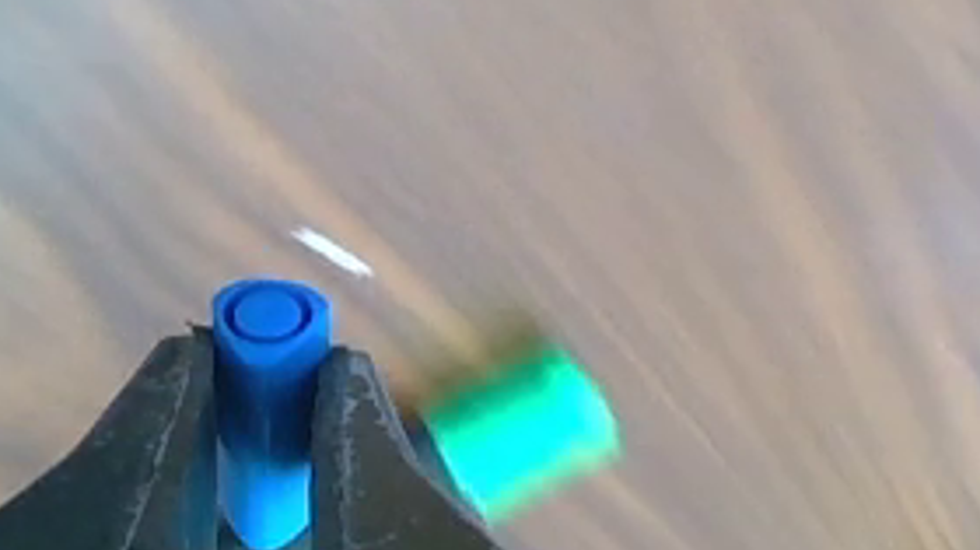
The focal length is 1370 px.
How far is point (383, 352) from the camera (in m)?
0.27
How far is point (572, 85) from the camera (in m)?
0.25
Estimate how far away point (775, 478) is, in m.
0.36
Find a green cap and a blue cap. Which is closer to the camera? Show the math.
Green cap: pixel (523, 429), depth ≈ 27.5 cm
Blue cap: pixel (267, 331), depth ≈ 13.5 cm
Compare the depths: 13.5 < 27.5
Closer: blue cap
